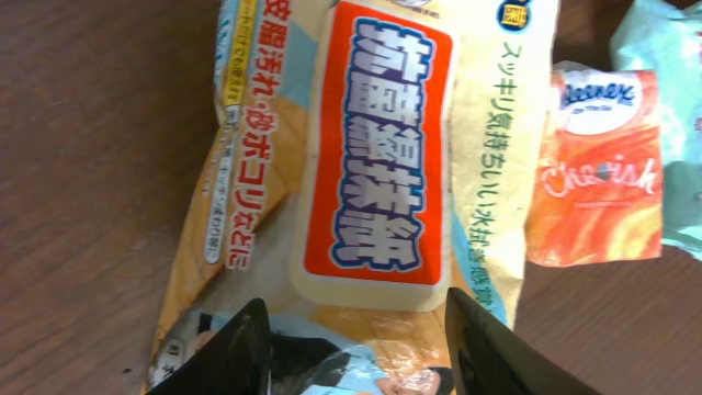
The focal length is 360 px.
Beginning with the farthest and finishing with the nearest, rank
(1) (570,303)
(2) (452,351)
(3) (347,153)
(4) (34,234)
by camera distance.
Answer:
1. (1) (570,303)
2. (4) (34,234)
3. (3) (347,153)
4. (2) (452,351)

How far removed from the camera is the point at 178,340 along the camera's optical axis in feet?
0.32

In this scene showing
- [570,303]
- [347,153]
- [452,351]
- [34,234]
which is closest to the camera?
[452,351]

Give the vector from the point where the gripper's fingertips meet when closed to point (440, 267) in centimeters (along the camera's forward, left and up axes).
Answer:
(0.9, -2.7, 1.4)

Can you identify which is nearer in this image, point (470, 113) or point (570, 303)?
point (470, 113)

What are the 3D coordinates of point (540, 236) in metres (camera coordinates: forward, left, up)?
(0.132, -0.072, -0.015)

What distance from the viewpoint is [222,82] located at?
0.10 meters

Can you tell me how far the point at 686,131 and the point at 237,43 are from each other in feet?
0.56

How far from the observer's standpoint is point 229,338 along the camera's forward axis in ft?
0.23

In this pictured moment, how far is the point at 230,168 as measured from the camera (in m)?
0.10

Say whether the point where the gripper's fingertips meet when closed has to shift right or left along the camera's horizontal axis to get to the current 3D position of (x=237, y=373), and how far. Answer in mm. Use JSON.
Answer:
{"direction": "left", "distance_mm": 21}

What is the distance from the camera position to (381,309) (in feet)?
0.32

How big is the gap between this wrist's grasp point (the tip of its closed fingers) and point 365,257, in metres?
0.02

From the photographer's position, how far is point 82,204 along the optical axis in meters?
0.13

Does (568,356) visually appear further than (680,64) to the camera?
Yes

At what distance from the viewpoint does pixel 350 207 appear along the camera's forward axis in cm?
9.9

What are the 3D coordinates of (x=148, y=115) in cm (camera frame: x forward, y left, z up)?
(12.9, 7.2, 2.9)

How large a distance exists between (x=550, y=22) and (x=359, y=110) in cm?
7.5

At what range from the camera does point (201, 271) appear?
9.7 cm

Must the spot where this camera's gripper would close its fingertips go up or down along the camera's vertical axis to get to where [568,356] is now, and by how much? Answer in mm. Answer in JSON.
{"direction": "down", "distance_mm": 39}

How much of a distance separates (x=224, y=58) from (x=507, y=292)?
0.12 metres

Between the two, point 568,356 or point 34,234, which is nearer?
point 34,234

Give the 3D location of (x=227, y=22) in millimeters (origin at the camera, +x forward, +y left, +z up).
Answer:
(102, 35, 50)

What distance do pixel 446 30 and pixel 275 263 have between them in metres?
0.09

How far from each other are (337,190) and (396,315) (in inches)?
1.50

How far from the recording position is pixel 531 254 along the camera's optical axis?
0.440 ft

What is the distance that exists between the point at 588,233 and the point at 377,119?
9.3cm
